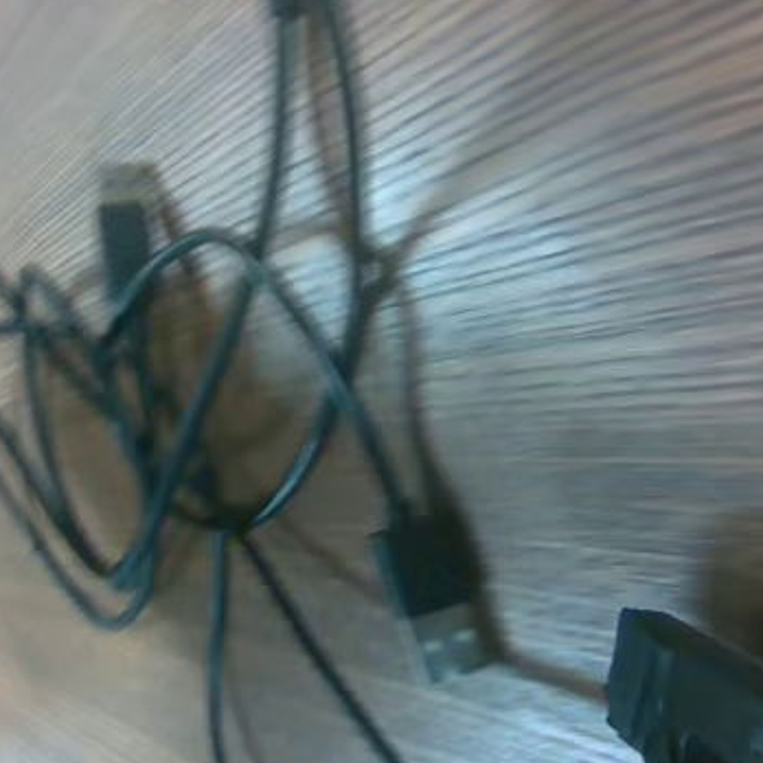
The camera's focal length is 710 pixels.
**Question:** How far away along the pointing direction is the small plug at pixel (422, 547) from the gripper fingertips (mm)?
**Answer:** 34mm

**Question:** Should the TCP slide left or right to align with the small plug at pixel (422, 547)?
**Answer:** right

